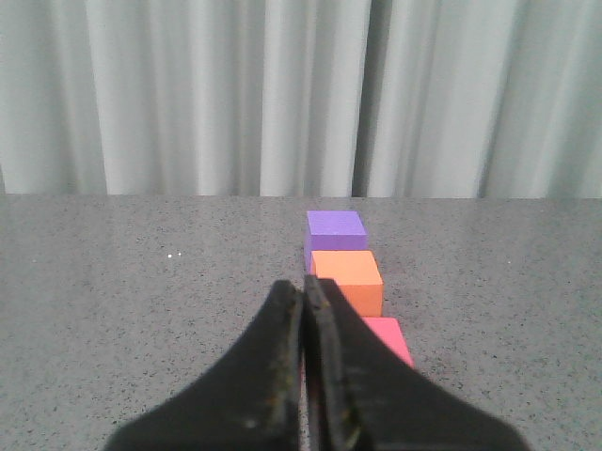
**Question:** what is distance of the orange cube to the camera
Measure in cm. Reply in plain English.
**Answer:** The z-distance from the camera to the orange cube is 41.2 cm.

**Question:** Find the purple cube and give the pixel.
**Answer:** (336, 230)

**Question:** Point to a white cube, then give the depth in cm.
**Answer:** This photo doesn't show any white cube.

